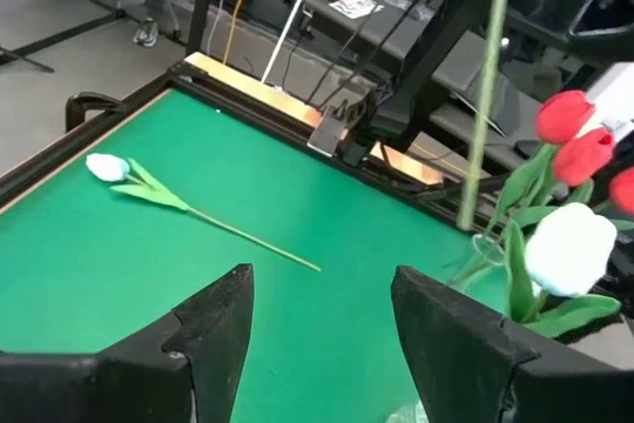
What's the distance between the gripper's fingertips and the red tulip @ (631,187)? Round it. approximately 13 in
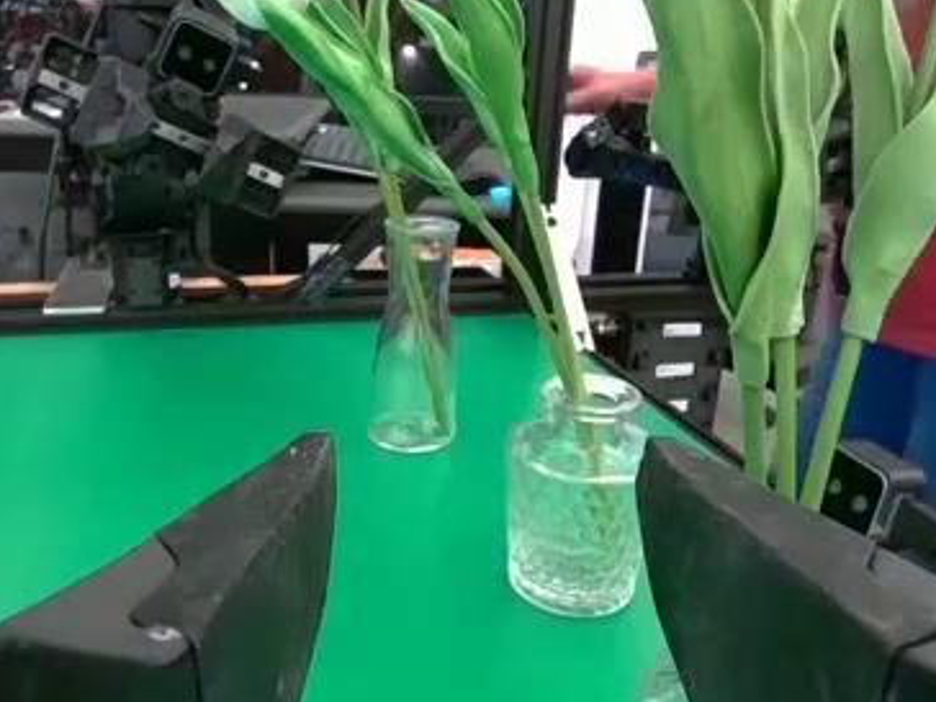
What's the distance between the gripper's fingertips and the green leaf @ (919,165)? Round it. approximately 5 in
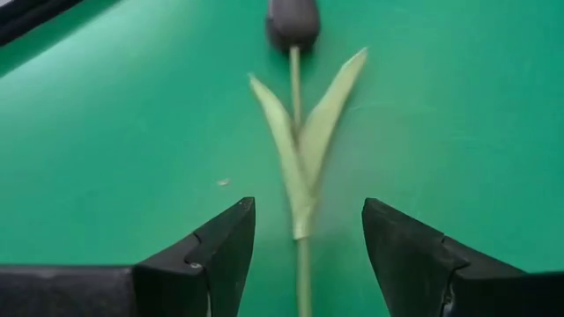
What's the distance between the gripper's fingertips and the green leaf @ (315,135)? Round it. approximately 2 in
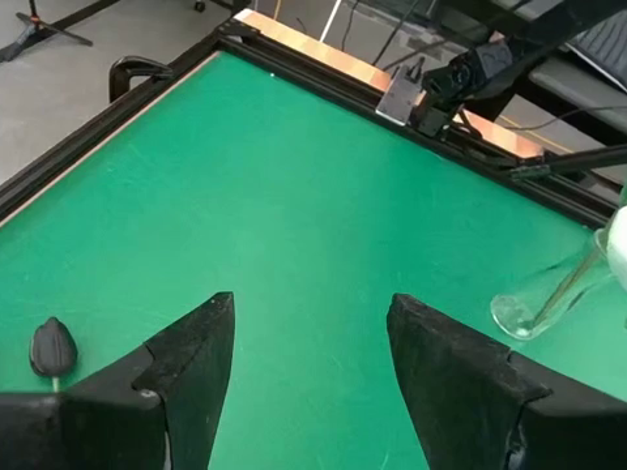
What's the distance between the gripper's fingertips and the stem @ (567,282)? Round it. approximately 17 in
